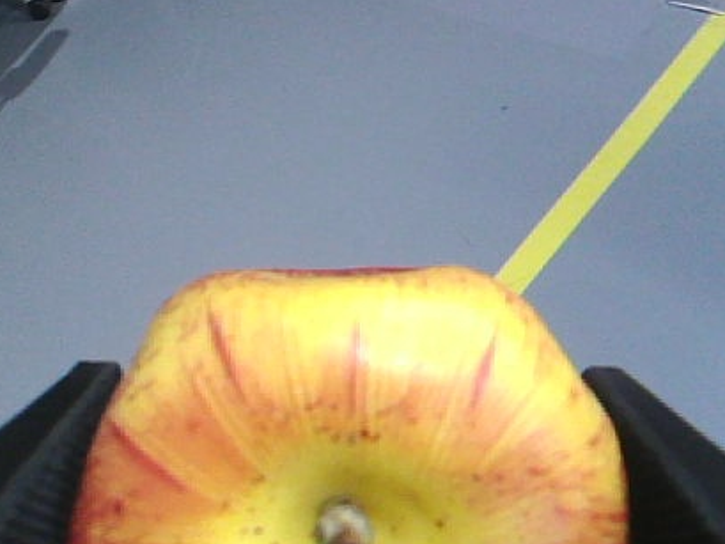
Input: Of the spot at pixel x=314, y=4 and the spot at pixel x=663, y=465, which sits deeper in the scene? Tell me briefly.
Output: Looks like the spot at pixel x=314, y=4.
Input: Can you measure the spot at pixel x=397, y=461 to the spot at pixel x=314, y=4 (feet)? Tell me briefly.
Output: That's roughly 6.9 ft.
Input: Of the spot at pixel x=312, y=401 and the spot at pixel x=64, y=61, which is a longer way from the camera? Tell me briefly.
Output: My answer is the spot at pixel x=64, y=61.
